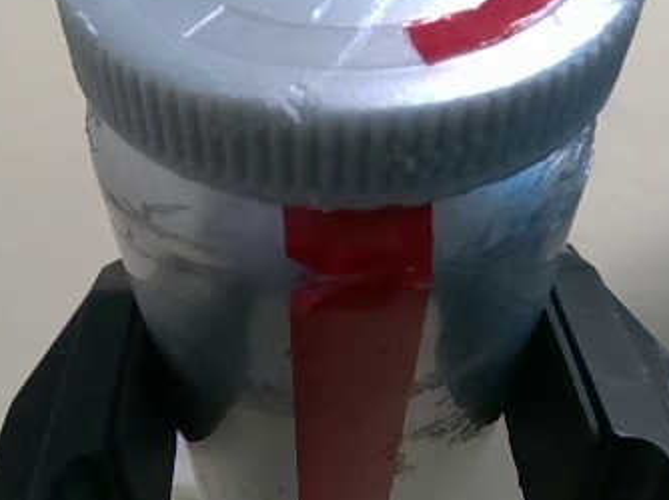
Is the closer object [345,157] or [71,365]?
[345,157]

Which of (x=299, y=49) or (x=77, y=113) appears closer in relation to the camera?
(x=299, y=49)

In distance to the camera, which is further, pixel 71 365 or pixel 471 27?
pixel 71 365

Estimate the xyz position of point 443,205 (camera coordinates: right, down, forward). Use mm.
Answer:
(9, -4, 63)

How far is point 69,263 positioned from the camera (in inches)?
12.68

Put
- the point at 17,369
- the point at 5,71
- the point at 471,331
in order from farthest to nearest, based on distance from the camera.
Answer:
the point at 5,71 → the point at 17,369 → the point at 471,331

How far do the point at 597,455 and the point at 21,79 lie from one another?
1.295ft

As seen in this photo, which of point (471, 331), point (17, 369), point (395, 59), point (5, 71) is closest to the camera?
point (395, 59)

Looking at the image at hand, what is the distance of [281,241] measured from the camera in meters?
0.065

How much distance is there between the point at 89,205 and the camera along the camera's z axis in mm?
346

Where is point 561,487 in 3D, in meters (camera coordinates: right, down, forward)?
(0.025, 0.026, 0.089)

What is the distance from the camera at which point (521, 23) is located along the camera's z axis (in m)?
0.059

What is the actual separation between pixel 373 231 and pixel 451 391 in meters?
0.030

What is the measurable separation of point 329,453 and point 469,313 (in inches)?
1.02

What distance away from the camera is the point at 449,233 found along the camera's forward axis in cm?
6.6

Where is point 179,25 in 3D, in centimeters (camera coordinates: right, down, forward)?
(-1.2, -1.7, 6.0)

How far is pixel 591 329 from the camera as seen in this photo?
0.092m

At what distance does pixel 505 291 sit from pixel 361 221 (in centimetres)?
2.2

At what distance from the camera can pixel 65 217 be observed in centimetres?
34.0

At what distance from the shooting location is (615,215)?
0.342 m

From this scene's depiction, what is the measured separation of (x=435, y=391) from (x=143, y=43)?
0.048 metres

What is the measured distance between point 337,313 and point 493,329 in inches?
0.77

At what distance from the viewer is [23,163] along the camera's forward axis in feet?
1.190
